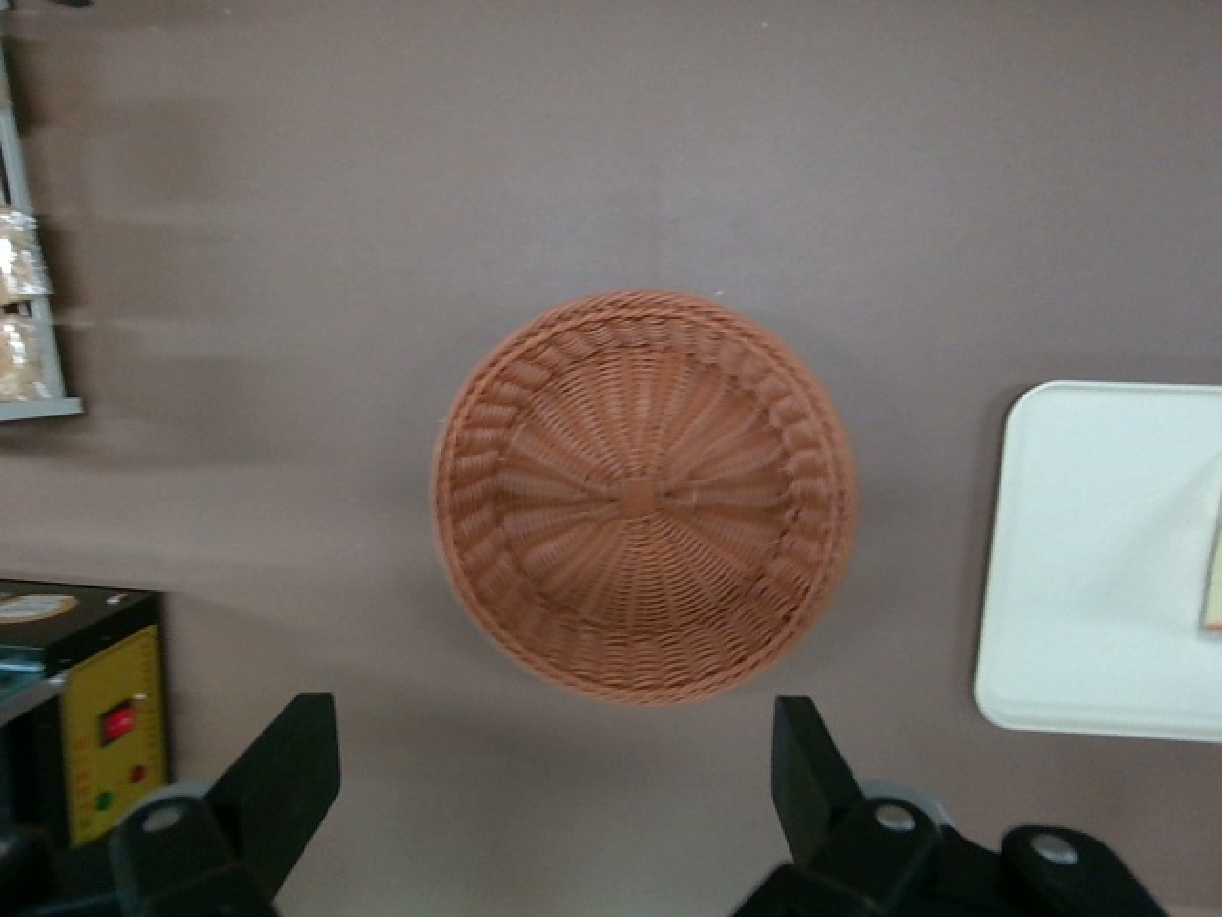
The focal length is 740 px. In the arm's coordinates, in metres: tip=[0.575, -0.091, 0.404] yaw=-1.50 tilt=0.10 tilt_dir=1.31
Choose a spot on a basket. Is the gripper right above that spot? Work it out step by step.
Basket: pixel (646, 491)
Where the gripper would land: (645, 468)
Gap right in the image ≈ 0.001 m
Gap up in the image ≈ -0.018 m
Image right, in the arm's axes = (cos(yaw), sin(yaw)) = (cos(-1.50), sin(-1.50)) = (0.071, -0.997)
Image up, in the arm's axes = (-sin(yaw), cos(yaw)) = (0.997, 0.071)
Move = gap right × image right + gap up × image up = 0.001 × (0.071, -0.997) + (-0.018) × (0.997, 0.071) = (-0.018, -0.002) m
New position = tip + move = (0.575, -0.091) + (-0.018, -0.002) = (0.557, -0.093) m
Distance to move = √((-0.018)² + (-0.002)²) = 0.018 m
Lined up (within 0.02 m)? 0.018 < 0.02, so yes
